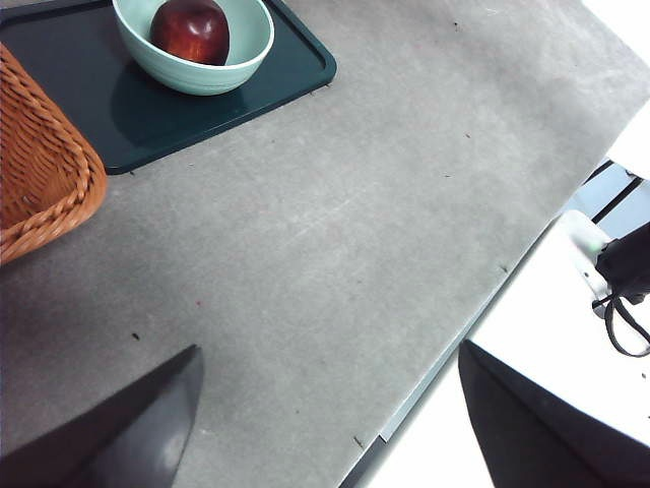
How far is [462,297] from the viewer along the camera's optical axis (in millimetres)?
400

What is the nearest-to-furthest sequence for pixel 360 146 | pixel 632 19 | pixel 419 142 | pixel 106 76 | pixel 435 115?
pixel 106 76 < pixel 360 146 < pixel 419 142 < pixel 435 115 < pixel 632 19

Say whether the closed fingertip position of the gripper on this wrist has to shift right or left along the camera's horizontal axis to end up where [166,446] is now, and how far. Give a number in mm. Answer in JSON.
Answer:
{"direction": "left", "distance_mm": 37}

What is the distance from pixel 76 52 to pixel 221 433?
309 millimetres

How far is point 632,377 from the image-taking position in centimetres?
42.9

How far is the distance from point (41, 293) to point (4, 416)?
7.1 cm

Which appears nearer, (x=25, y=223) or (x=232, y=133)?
(x=25, y=223)

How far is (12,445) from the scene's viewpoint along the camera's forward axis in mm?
240

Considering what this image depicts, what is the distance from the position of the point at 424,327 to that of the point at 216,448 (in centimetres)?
17.9

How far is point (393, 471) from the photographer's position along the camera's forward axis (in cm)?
30.8

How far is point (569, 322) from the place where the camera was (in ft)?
1.415

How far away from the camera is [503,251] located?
44.5 cm

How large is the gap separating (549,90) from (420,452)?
0.517m

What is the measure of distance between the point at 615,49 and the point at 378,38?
1.630 ft

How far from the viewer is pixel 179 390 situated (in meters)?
0.105

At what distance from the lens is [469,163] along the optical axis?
48.8cm

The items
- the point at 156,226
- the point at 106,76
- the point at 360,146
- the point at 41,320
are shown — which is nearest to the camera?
the point at 41,320

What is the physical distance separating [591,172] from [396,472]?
0.448 meters

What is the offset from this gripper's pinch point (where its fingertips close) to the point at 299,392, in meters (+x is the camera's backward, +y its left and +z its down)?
(-0.185, 0.023, 0.069)

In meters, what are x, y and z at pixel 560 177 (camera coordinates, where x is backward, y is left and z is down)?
(-0.538, -0.264, -0.078)

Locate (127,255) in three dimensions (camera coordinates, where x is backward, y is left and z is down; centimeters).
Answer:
(-30.8, 13.6, 0.7)

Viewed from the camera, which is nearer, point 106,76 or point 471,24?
point 106,76

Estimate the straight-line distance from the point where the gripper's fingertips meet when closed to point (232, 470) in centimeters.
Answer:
19.2

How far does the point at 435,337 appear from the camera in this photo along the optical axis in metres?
0.370

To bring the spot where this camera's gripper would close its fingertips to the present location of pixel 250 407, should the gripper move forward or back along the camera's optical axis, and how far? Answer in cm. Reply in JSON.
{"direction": "forward", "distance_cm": 17.0}

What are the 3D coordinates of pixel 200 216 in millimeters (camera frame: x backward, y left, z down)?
(-342, 98, -21)

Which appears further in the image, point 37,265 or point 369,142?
point 369,142
